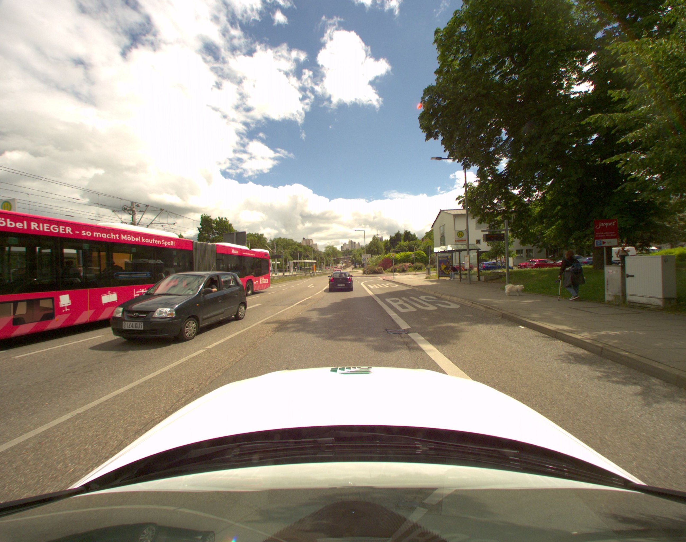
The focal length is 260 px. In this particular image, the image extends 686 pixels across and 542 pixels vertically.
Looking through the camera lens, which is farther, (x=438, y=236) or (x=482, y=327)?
(x=438, y=236)

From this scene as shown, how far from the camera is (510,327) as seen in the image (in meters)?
5.93

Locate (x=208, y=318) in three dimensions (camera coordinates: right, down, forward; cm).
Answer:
(-348, 121, 643)

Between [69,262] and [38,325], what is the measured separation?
3.55m

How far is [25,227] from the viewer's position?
5.44m

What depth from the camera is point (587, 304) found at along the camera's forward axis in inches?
289

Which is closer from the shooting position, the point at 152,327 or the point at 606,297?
the point at 152,327

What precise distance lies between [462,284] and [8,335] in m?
17.3

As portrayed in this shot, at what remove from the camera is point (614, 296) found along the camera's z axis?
23.8 feet

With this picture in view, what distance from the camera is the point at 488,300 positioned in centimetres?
904

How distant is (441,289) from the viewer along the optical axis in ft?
44.3

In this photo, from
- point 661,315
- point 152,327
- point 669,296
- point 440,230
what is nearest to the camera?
point 152,327

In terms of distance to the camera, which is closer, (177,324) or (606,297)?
(177,324)

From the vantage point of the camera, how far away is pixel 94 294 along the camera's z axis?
22.2 feet

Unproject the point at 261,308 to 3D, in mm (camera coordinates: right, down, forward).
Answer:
(-3565, 1589, 10635)

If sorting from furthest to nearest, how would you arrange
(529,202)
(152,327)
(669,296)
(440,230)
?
(440,230) > (529,202) > (669,296) > (152,327)

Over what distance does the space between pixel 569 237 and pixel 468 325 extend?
1318 centimetres

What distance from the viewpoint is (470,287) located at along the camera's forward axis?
13.8 meters

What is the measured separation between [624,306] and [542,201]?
1533cm

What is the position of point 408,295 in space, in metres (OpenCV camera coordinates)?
(3.19, 1.34, 13.40)

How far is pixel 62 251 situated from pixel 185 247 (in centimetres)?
355

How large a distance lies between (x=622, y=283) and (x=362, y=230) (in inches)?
1589

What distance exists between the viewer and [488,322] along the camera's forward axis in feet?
21.5
